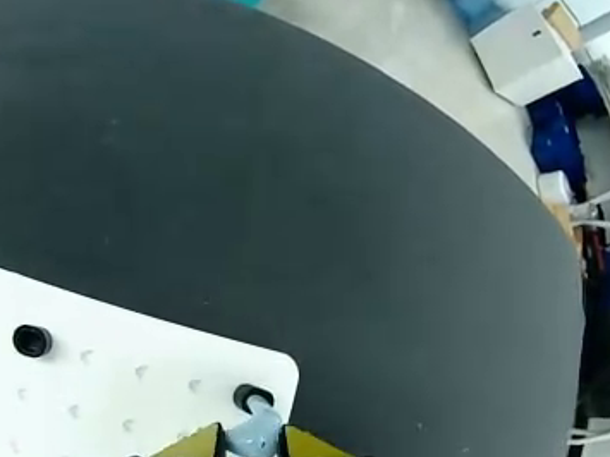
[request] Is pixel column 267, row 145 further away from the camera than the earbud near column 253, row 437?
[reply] Yes.
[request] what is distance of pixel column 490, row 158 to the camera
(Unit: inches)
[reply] 10.8
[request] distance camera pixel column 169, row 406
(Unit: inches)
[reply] 4.3
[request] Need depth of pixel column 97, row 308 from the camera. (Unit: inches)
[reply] 4.1
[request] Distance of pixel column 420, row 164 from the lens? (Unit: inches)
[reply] 8.6
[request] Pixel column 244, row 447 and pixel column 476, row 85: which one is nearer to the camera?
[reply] pixel column 244, row 447
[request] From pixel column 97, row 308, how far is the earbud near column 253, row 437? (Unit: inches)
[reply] 2.7
